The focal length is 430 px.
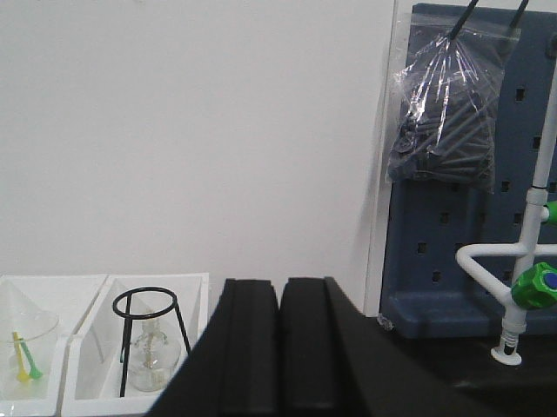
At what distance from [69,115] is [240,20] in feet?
1.01

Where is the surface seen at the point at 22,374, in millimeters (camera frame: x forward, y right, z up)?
(565, -334, -236)

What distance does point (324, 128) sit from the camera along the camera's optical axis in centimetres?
73.2

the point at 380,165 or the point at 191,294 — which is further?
the point at 380,165

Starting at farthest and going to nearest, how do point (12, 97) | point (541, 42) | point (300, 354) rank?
1. point (541, 42)
2. point (12, 97)
3. point (300, 354)

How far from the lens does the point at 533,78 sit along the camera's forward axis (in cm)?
72.3

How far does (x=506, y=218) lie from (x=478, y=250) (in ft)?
0.64

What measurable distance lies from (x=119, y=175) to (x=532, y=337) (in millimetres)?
758

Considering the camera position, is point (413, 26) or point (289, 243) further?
point (289, 243)

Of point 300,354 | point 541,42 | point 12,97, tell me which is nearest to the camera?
point 300,354

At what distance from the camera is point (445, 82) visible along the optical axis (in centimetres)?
67.6

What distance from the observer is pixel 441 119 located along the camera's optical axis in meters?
0.67

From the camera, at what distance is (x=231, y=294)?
10.8 cm

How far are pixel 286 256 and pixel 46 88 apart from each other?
48.1 centimetres

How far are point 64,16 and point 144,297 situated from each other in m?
0.44

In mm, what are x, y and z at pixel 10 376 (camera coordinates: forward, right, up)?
(568, -352, -240)

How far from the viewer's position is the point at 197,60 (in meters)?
0.68

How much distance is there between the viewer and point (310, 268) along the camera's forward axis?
2.595 feet

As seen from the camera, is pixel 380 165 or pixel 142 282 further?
pixel 380 165

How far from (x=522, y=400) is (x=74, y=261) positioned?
74.3cm

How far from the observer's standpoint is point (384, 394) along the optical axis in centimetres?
6.8

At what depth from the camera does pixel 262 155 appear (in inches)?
28.79

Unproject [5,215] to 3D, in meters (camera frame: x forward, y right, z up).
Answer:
(0.708, -0.445, -0.034)
